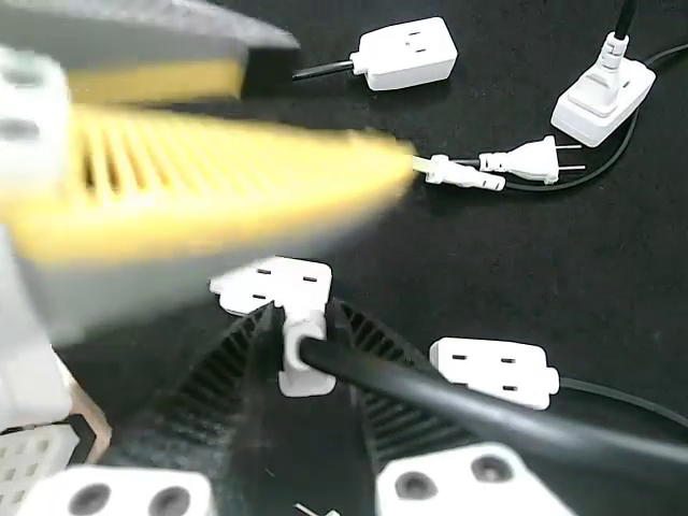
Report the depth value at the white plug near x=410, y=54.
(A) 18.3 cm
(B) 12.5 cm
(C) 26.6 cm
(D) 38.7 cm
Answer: (C)
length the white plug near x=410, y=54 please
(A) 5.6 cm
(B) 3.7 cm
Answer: (A)
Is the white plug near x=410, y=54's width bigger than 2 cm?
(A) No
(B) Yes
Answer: (B)
